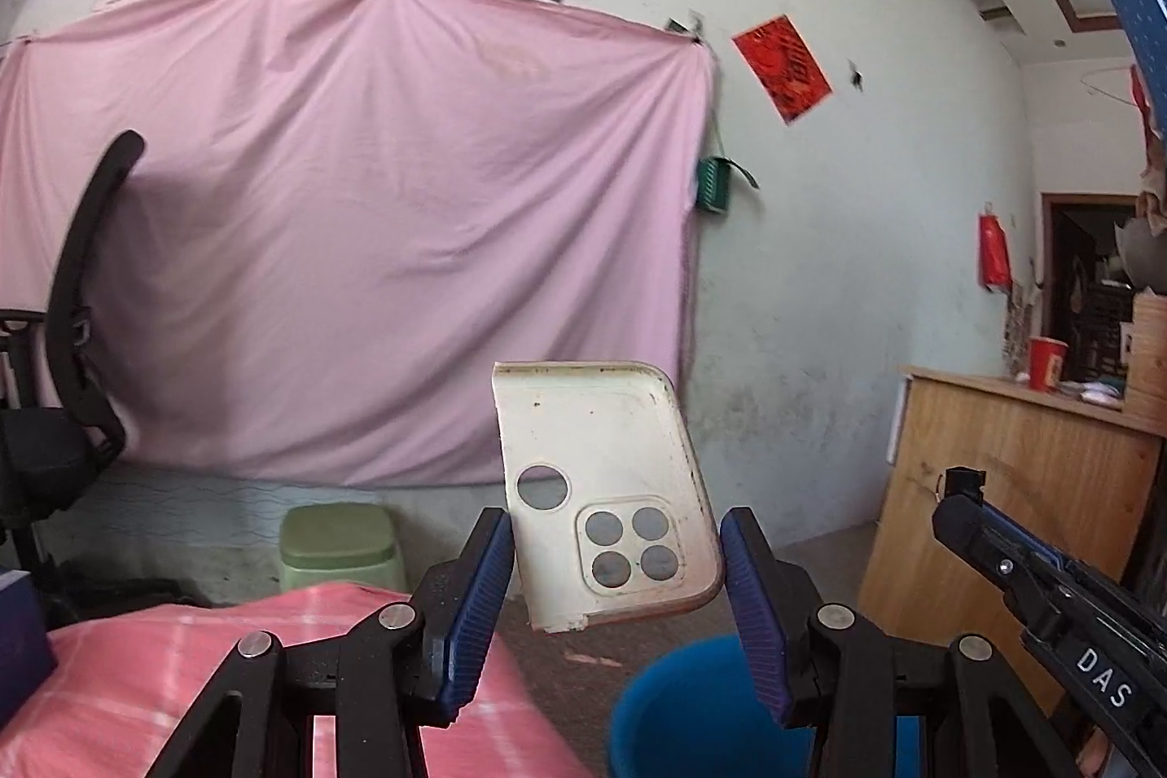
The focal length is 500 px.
How far is the green stool located at (337, 548) away from the blue bucket located at (716, 740), in m?
=> About 0.699 meters.
Can you tell whether the dirty cream phone case is broader than 0.03 meters?
=> Yes.
which one is more distant the dirty cream phone case or the pink sheet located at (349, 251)
=> The pink sheet.
Between the blue bucket and the green stool, which is further from where the shot was taken?
=> The green stool.
